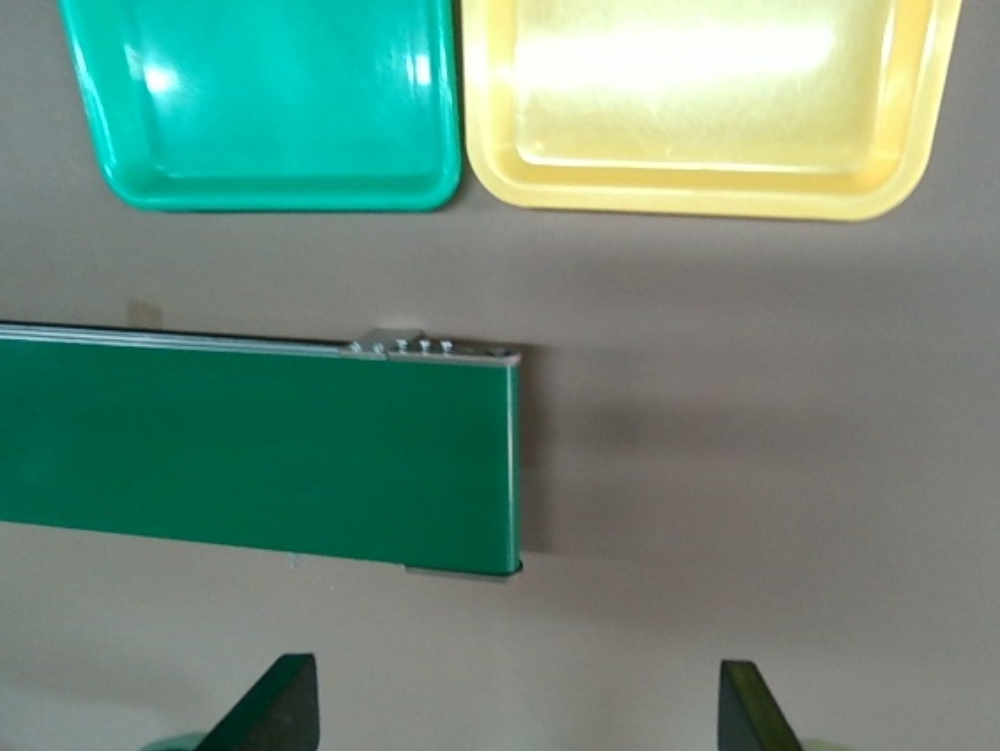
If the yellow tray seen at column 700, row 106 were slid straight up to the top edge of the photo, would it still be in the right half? Yes
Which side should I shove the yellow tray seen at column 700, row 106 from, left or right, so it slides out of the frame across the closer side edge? Left
